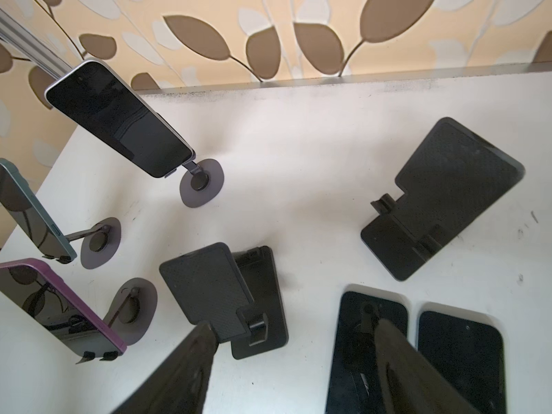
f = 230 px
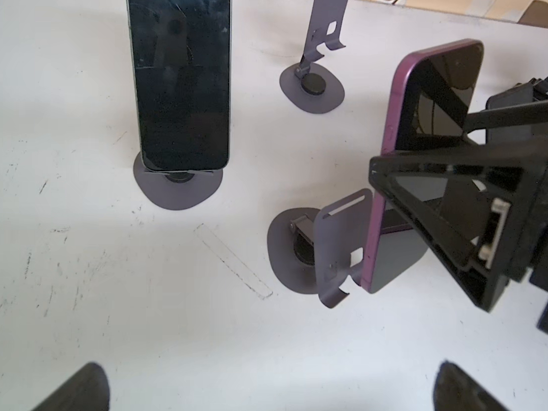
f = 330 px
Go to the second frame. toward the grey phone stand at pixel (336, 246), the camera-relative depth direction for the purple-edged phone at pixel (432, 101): farther
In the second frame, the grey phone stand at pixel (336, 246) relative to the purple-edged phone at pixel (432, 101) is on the left.
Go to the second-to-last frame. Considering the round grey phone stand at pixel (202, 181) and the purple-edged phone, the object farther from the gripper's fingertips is the round grey phone stand.
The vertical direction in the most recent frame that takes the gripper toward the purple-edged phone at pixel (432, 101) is up.
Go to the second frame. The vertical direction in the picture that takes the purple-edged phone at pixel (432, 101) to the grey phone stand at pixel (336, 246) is down.
